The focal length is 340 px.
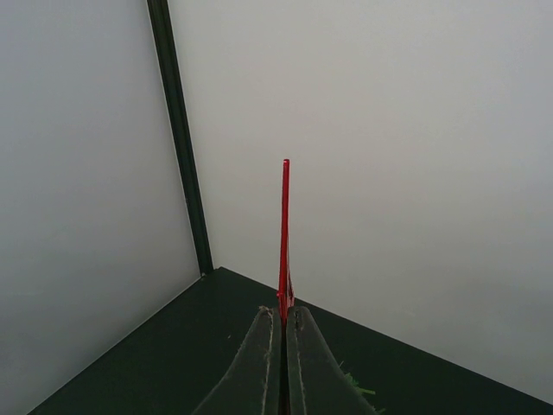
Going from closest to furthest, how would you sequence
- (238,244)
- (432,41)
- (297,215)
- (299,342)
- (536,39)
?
(299,342)
(536,39)
(432,41)
(297,215)
(238,244)

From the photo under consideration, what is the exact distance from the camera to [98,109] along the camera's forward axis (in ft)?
2.111

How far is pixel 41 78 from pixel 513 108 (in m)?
0.712

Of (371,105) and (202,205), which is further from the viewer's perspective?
(202,205)

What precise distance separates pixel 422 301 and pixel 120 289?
2.134ft

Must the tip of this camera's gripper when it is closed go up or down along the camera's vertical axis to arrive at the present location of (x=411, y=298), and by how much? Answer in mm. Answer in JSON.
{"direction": "down", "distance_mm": 140}

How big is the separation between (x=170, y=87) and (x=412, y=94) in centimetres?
51.0

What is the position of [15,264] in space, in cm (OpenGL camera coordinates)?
(-44.8, -9.7, -58.3)

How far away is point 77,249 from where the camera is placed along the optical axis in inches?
26.31

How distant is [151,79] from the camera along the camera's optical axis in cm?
72.5

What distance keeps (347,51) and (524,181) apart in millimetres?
315

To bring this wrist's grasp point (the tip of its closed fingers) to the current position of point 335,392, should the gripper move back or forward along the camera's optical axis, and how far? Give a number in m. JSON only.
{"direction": "back", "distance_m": 0.042}

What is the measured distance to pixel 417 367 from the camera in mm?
646

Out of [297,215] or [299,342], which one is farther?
[297,215]

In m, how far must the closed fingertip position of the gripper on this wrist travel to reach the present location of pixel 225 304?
0.775

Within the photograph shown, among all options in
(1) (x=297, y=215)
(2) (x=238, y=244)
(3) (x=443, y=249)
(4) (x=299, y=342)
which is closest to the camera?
(4) (x=299, y=342)

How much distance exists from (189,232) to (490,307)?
2.299 ft

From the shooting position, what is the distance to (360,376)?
0.638 metres

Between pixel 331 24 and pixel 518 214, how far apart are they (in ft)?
1.298

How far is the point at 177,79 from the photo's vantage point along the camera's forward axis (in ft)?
2.452

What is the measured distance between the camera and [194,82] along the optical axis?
730 mm

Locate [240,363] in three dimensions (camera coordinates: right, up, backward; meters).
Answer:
(-0.006, -0.029, -0.063)

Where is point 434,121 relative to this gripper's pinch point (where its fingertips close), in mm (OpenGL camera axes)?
(234, 161, -398)

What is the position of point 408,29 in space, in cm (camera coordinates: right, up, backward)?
(18.7, 24.7, -46.3)

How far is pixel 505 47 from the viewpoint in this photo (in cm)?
41.2

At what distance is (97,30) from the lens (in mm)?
610

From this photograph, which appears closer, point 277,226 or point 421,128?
point 421,128
